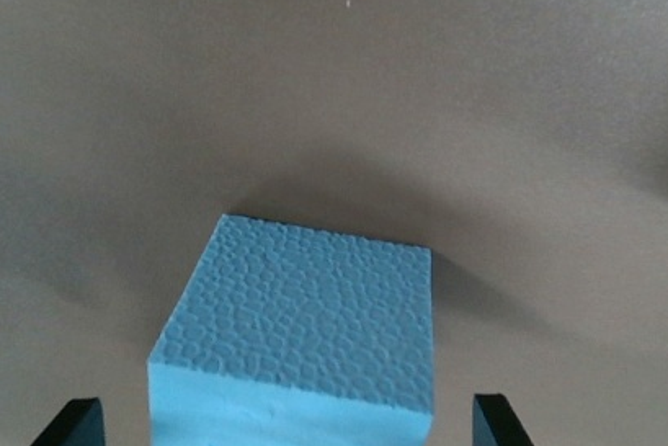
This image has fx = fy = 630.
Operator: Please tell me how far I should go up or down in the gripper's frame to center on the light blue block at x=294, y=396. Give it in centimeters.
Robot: up 1.7
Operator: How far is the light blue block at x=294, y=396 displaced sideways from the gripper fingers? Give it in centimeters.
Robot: right 0.3
